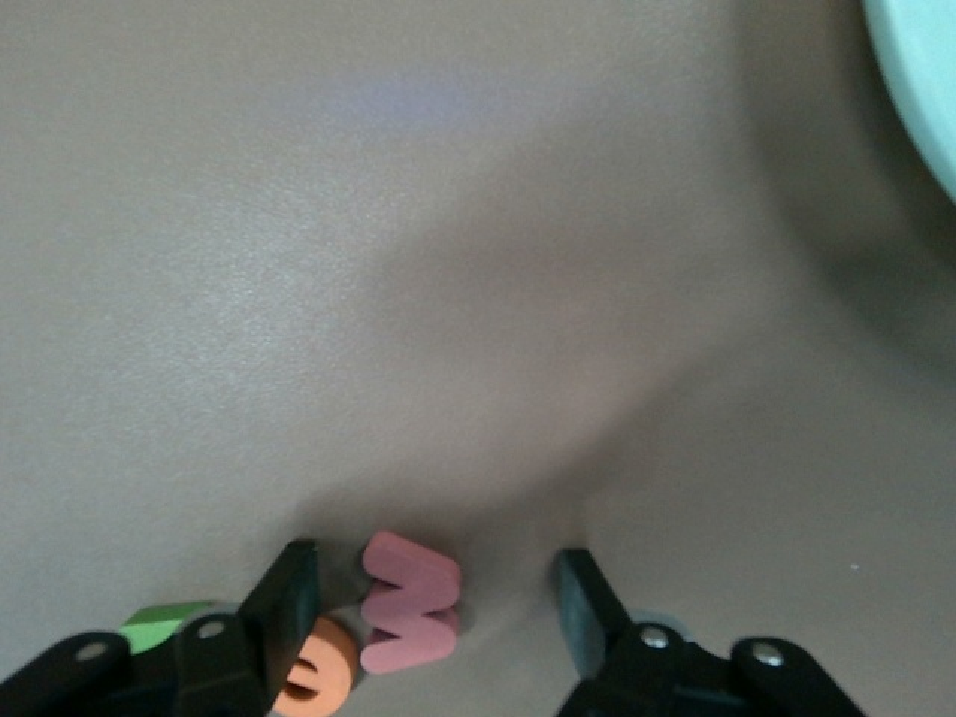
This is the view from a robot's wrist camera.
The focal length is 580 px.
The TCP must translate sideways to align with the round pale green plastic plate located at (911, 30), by 8.5 centimeters right.
